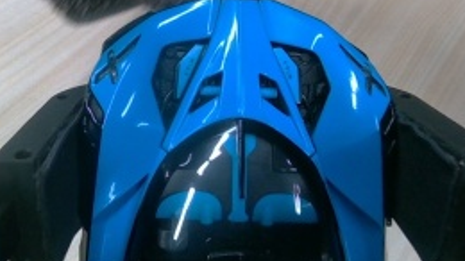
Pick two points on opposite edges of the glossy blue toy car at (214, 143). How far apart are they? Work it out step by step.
True size ≈ 5.6 cm
Edge pixels: (89, 142), (388, 146)
Size in pixels = √((388 − 89)² + (146 − 142)²) = 299 px
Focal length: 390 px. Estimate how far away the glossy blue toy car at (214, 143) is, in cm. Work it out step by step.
Depth = focal length × true size ÷ size in pixels = 390 × 5.6 ÷ 299 = 7.3 cm
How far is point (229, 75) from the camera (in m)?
0.073
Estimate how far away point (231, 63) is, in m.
0.073
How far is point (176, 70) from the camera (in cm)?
7.5
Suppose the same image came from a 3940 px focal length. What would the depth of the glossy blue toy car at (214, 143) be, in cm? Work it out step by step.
Depth = focal length × true size ÷ size in pixels = 3940 × 5.6 ÷ 299 = 73.8 cm
